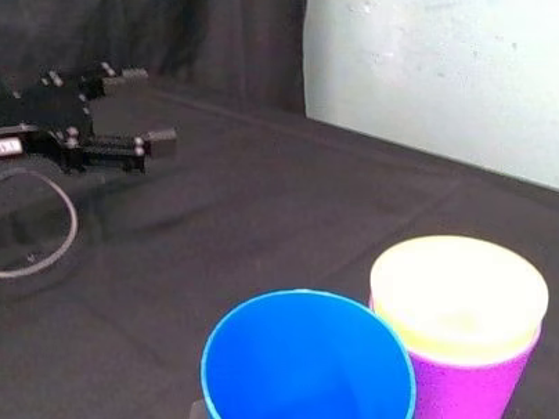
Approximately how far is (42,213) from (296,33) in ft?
1.696

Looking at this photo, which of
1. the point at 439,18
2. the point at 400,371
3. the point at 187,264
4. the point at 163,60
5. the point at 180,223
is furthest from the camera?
the point at 163,60

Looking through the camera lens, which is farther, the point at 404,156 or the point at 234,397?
the point at 404,156

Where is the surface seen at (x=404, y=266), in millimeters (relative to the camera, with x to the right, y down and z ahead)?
(49, 23, 215)

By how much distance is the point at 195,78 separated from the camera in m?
0.925

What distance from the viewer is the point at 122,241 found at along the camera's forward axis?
0.425 metres

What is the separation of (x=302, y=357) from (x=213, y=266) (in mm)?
221

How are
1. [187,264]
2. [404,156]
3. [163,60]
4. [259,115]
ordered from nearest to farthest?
[187,264] < [404,156] < [259,115] < [163,60]

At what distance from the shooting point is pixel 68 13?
760 mm

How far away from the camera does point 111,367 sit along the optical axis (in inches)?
11.92

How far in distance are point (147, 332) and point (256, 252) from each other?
108 millimetres

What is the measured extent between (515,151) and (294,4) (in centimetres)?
38.4

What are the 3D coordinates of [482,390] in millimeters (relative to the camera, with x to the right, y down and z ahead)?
(72, 64, 189)

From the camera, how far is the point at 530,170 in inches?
29.68

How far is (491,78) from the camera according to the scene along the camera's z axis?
0.751 m

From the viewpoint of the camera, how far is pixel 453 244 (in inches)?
8.92

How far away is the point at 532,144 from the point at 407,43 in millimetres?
236

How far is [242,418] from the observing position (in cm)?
17.4

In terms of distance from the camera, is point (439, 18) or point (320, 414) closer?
point (320, 414)

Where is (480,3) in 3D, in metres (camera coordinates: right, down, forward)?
(0.260, -0.266, 0.729)

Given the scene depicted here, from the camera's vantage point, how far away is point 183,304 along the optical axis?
351 millimetres

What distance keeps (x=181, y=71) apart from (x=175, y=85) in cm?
10.8
